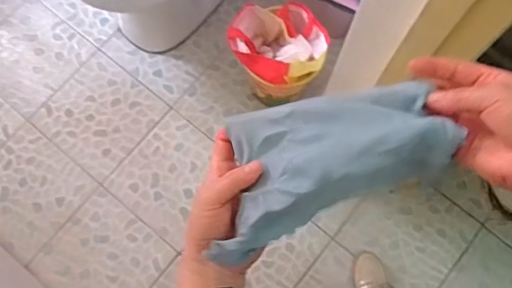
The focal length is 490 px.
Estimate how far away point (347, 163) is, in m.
0.350
